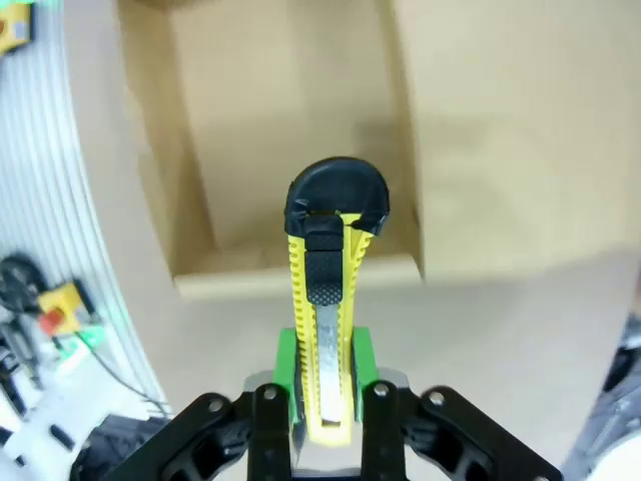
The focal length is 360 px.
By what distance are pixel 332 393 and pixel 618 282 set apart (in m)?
0.364

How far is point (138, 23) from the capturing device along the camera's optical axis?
0.211 m

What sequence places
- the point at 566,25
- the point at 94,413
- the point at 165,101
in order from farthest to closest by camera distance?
the point at 94,413 > the point at 165,101 > the point at 566,25

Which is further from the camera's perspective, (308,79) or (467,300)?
(467,300)

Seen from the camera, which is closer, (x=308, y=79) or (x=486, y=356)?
(x=308, y=79)

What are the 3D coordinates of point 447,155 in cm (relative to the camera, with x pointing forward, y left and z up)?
(20.7, -7.6, 5.5)

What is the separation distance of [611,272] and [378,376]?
13.72 inches

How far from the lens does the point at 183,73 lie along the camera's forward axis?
0.277 meters

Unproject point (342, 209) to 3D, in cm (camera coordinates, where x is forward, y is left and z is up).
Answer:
(11.8, -0.7, 1.2)

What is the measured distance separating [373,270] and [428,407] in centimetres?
14.4

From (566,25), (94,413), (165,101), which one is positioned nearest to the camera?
(566,25)

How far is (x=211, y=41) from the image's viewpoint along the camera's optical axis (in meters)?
0.266

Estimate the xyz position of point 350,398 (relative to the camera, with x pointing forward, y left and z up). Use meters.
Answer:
(0.141, -0.012, -0.062)

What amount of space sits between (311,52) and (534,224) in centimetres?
21.3

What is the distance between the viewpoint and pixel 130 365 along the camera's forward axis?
60.0 cm

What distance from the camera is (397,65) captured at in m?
0.225

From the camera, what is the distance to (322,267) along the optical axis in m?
0.121

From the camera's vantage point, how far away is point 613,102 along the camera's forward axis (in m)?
0.183

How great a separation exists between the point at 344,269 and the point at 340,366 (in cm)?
4.0

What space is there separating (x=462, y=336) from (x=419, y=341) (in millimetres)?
46

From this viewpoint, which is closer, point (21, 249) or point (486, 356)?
point (486, 356)

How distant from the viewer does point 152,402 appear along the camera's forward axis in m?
0.631

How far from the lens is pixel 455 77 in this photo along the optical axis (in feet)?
0.618
